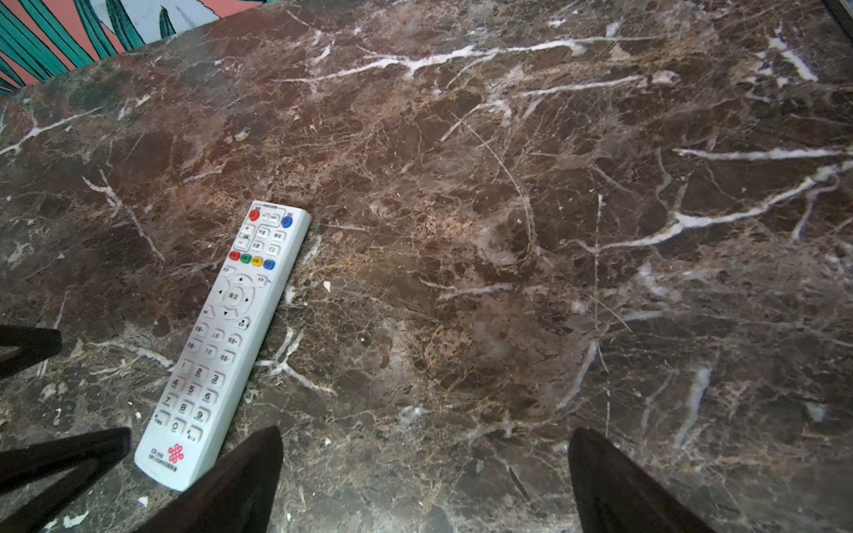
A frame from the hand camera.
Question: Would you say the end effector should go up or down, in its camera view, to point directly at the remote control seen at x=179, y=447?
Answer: down

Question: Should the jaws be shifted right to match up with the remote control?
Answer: No

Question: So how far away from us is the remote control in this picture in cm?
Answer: 18.7

